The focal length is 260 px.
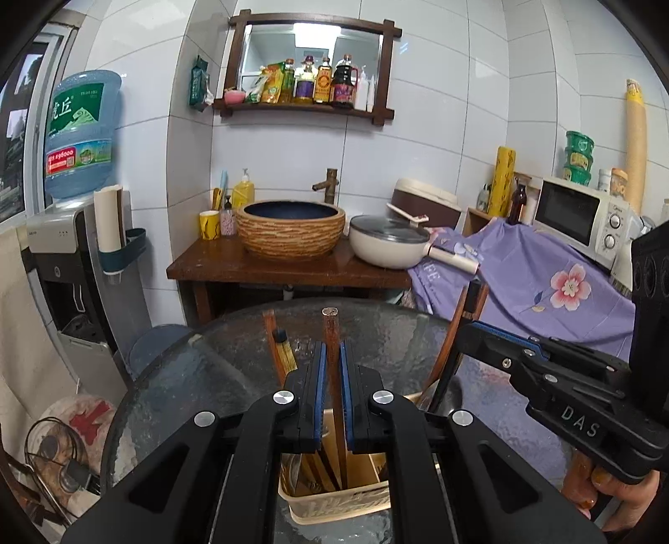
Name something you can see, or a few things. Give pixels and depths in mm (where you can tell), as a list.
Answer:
- water bottle (80, 134)
- basin (291, 230): 723 mm
- round glass table (176, 377)

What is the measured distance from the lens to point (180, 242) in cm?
78.5

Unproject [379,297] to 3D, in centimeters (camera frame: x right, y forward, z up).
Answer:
(15.1, 84.9, -5.2)

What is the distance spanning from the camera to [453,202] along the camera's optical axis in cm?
98.4

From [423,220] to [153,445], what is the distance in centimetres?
92.7

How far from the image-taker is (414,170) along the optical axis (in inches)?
42.96

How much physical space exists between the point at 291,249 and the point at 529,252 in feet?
2.88

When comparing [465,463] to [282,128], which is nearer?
[465,463]

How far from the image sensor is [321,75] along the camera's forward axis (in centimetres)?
78.4

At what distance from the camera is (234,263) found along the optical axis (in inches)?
30.45

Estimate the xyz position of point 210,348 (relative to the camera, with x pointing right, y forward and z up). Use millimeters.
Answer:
(-232, 431, -126)

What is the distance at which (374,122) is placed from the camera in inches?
37.25

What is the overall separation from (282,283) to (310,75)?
0.84 metres

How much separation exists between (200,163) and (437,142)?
1.07 meters

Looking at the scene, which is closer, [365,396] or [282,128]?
[365,396]

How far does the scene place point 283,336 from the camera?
0.15 metres

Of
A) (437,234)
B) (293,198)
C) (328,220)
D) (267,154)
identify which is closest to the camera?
(328,220)

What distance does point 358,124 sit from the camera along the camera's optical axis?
3.193 ft
